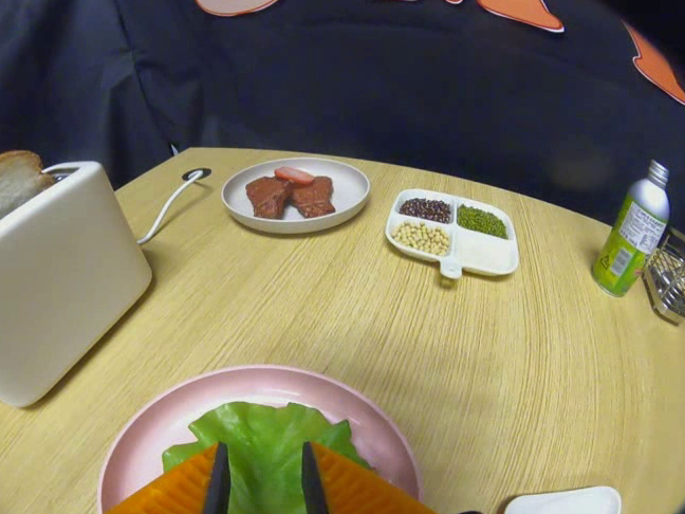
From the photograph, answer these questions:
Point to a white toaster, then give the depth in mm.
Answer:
(33, 283), 185 mm

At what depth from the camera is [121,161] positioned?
2.768ft

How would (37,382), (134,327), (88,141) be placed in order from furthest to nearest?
(88,141), (134,327), (37,382)

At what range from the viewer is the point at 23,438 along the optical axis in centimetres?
16.4

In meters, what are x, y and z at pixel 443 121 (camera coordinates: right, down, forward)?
(0.202, -0.295, 0.593)

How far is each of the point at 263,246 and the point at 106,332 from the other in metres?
0.208

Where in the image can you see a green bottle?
[632, 228]

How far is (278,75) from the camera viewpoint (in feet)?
2.247

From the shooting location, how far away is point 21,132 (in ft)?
1.836

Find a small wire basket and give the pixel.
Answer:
(679, 277)

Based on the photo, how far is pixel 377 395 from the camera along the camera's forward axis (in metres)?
0.244

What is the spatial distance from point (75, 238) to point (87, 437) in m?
0.191

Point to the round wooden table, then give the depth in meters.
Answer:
(529, 388), 0.246 meters

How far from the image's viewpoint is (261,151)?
688 mm

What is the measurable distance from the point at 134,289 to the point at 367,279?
23.6cm

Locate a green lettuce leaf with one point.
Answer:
[265,441]

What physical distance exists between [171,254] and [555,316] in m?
0.447

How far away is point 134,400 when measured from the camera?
221 millimetres

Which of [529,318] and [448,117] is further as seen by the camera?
[448,117]

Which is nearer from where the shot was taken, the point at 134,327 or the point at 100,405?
the point at 100,405

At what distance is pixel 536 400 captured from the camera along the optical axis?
236mm

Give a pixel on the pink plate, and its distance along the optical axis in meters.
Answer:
(137, 432), 0.173 meters

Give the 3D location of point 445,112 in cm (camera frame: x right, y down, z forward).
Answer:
(20.5, -31.0, 58.0)
